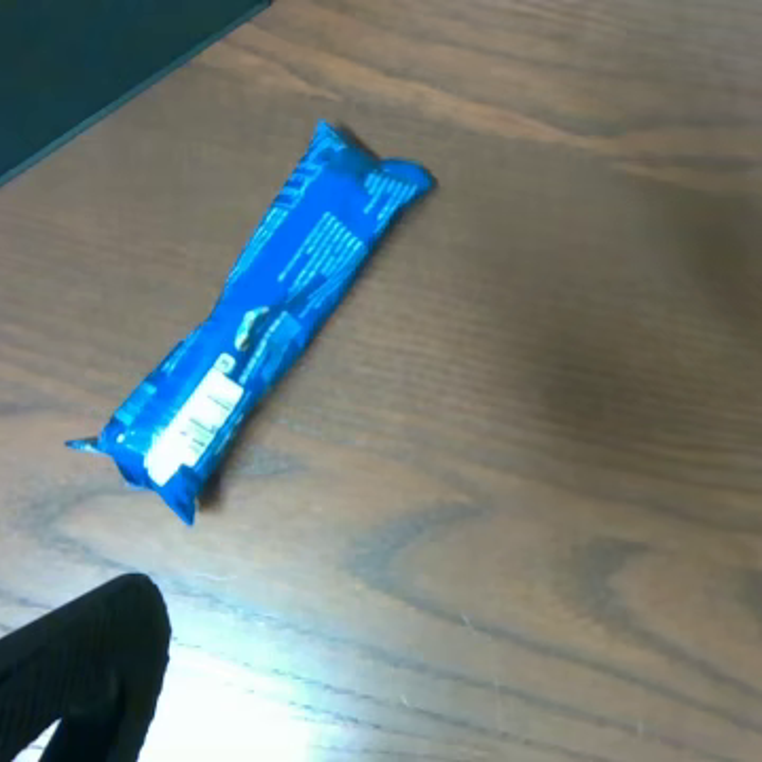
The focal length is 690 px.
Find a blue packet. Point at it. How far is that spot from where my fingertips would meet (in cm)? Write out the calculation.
Where the fingertips would meet: pixel (483, 630), depth ≈ 9.5 cm
Blue packet: pixel (348, 191), depth ≈ 28.6 cm
Ahead = object depth - fingertip depth = 28.6 - 9.5 = 19.1 cm
Right of the fingertips ≈ -5.7 cm
Down from the fingertips ≈ -11.2 cm
Straight-line distance = √(ahead² + right² + down²) = √(19.1² + (-5.7)² + (-11.2)²) = 22.9 cm
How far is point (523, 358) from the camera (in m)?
0.322
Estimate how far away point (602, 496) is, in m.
0.311
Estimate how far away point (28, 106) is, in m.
0.292
